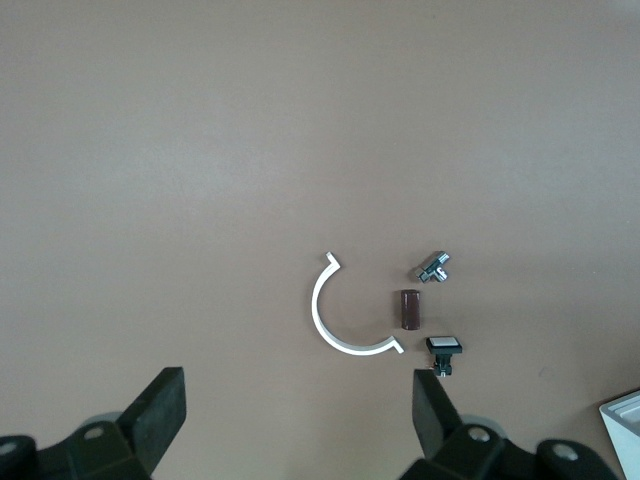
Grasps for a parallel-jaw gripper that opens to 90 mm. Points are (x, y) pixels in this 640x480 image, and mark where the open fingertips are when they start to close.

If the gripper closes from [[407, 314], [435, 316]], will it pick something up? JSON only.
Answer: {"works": false, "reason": "finger_hits_object"}

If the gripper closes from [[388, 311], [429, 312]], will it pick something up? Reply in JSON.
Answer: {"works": true}

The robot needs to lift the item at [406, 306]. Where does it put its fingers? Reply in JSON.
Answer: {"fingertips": [[395, 307], [422, 307]]}

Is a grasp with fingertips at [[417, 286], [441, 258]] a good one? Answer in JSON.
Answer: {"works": false, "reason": "finger_hits_object"}

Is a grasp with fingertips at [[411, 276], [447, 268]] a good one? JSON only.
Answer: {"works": true}

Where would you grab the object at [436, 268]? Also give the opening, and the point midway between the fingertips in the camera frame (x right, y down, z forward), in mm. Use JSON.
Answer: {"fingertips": [[423, 256], [446, 282]], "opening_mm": 58, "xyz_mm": [182, 42, 630]}

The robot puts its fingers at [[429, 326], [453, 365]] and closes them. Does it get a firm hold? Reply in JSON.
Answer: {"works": false, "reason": "slips"}

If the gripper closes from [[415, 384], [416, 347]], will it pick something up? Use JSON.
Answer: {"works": false, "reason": "misses"}

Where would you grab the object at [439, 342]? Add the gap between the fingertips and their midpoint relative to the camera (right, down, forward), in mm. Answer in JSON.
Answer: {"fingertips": [[418, 346], [465, 345]], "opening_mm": 78, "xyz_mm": [196, 168, 638]}

